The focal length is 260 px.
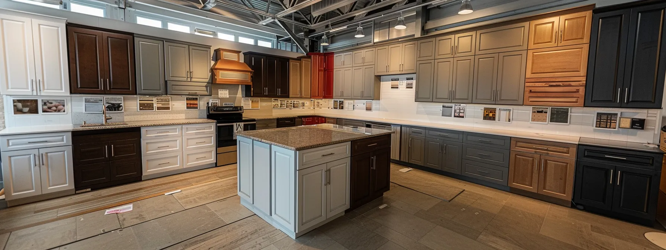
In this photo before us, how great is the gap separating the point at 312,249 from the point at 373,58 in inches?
182

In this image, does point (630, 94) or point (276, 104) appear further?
point (276, 104)

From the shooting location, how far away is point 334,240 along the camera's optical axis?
261 centimetres

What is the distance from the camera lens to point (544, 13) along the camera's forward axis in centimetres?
376

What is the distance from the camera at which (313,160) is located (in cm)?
262

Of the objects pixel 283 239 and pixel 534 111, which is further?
pixel 534 111

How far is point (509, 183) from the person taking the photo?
12.9 feet

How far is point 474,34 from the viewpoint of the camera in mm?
4477

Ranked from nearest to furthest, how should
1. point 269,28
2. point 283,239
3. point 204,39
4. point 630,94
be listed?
point 283,239, point 630,94, point 204,39, point 269,28

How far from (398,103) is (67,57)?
5778 mm

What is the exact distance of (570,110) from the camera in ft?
12.7

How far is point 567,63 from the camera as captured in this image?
3641 mm

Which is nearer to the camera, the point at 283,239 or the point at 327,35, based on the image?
the point at 283,239

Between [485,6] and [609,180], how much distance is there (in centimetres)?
309

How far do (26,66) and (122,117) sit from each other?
1311 mm

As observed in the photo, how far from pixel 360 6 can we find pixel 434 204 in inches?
167

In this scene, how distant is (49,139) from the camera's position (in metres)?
3.48

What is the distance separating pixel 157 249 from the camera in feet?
7.91

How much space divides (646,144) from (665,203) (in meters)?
0.72

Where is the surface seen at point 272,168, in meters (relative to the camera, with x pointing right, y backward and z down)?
(-0.63, -2.74, 0.45)

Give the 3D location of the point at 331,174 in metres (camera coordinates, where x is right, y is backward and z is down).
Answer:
(-0.02, -2.82, 0.53)

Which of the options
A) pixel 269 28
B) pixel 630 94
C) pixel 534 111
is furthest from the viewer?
pixel 269 28

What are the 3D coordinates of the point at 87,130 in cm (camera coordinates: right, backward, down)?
(-345, -371, 7)
